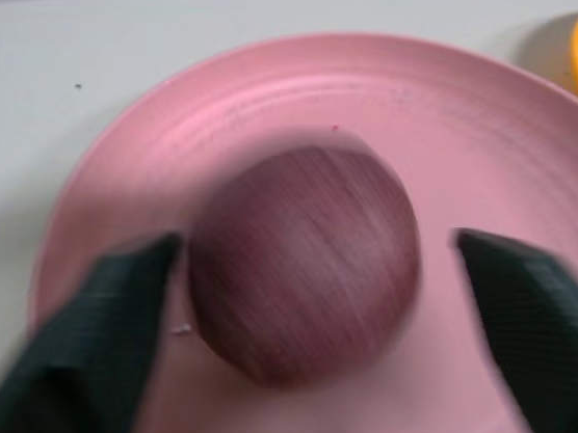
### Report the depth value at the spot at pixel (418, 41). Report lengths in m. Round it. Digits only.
0.18

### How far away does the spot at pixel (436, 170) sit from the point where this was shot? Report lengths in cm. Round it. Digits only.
17

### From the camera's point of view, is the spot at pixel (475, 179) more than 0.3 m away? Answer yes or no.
No.

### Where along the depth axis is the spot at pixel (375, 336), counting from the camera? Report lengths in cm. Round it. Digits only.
9

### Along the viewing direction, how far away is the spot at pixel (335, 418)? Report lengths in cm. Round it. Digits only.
11

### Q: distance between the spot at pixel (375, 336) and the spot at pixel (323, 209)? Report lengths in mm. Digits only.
31

